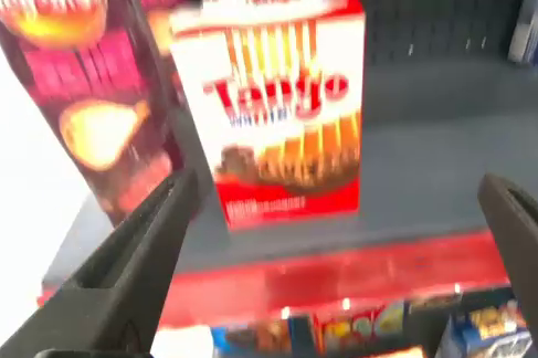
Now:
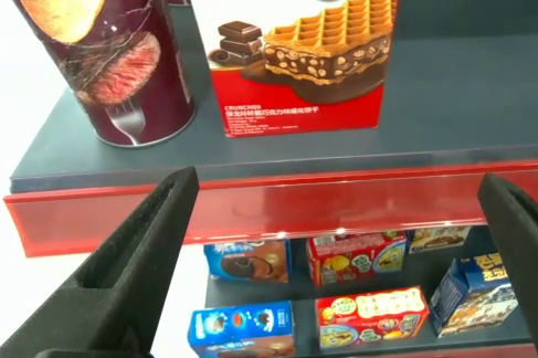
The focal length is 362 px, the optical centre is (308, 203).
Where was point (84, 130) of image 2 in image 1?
[108, 229]
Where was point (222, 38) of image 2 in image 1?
[223, 154]
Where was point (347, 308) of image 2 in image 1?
out of view
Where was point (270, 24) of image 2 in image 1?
[261, 142]
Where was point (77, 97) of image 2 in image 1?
[102, 207]
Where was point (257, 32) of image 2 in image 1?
[251, 148]
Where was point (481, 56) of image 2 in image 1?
[443, 140]
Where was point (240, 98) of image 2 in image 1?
[238, 196]
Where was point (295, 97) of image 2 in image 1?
[284, 191]
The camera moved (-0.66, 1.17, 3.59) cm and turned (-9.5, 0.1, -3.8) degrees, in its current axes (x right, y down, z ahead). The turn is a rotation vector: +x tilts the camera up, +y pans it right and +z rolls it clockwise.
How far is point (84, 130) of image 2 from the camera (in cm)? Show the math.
Match in image 1: (108, 229)
Lens distortion: small
Corrected for the turn = (108, 229) rotated by (9.5, -0.1, 3.8) degrees = (107, 155)
Shift in y = 155 - 130 = 25 px
Pixels from centre = 155 - 203 = -48 px
Depth = (focal length × move down - pixels from centre × move ahead) / shift = (362 × 1.17 - (-48) × 3.59) / 25 = (423.54 - (-172.32)) / 25 = 595.86 / 25 = 23.8 cm
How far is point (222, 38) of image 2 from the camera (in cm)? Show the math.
Match in image 1: (223, 154)
Lens distortion: small
Corrected for the turn = (223, 154) rotated by (9.5, -0.1, 3.8) degrees = (225, 85)
Shift in y = 85 - 38 = 47 px
Pixels from centre = 85 - 203 = -118 px
Depth = (focal length × move down - pixels from centre × move ahead) / shift = (362 × 1.17 - (-118) × 3.59) / 47 = (423.54 - (-423.62)) / 47 = 847.16 / 47 = 18.0 cm
